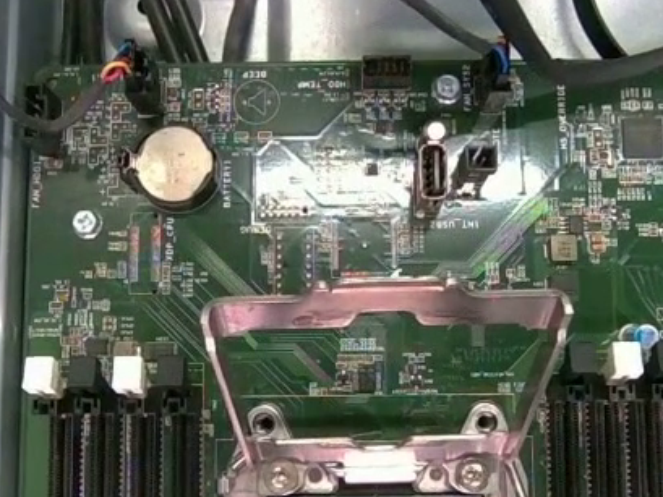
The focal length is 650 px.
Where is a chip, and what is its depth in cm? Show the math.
Pixel: (642, 135)
Endpoints: (643, 115), (643, 159)
Size in pixels = 159 - 115 = 44 px
Physical size ≈ 1.2 cm
Depth = focal length · physical size / size in pixels = 650 · 1.2 / 44 = 17.7 cm
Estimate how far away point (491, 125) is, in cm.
17.0
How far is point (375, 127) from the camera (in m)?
0.17
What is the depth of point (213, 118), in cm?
17.0
